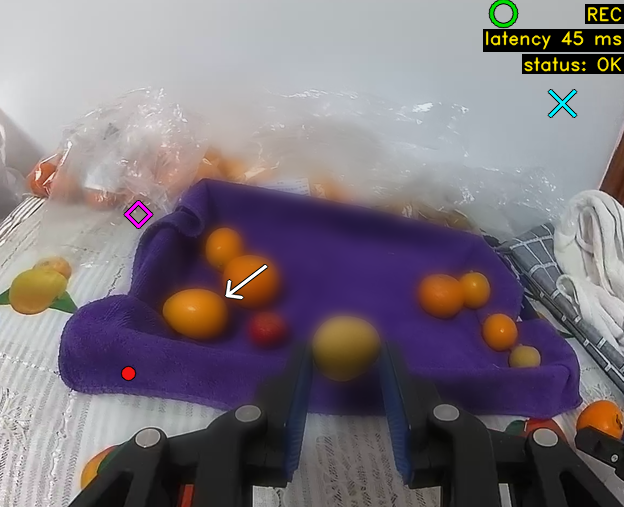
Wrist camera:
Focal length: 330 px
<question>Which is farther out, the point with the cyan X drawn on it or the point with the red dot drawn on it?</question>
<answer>The point with the cyan X drawn on it is the farther one.</answer>
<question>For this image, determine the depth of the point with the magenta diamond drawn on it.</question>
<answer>Looks like 11.8 inches.</answer>
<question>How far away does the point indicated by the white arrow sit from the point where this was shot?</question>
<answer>Roughly 9.3 inches.</answer>
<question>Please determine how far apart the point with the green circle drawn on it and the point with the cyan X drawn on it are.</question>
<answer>Around 7.6 inches, point to point.</answer>
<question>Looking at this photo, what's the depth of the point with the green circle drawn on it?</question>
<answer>Maybe 12.9 inches.</answer>
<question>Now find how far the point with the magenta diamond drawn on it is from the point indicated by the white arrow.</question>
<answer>Straight line: 5.7 inches.</answer>
